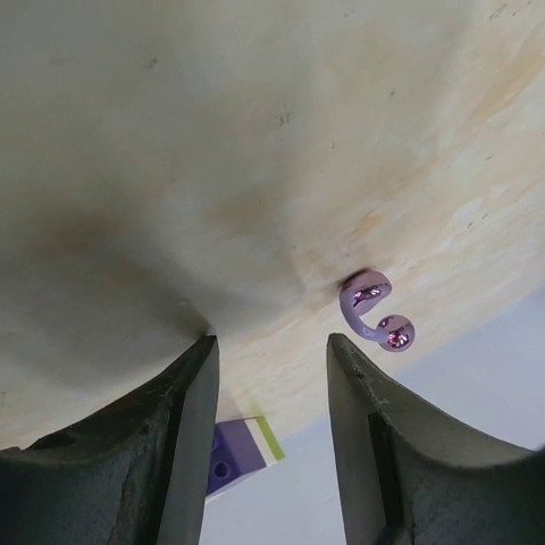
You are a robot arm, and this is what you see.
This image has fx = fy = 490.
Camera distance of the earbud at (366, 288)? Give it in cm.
16.8
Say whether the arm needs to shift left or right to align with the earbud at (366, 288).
right
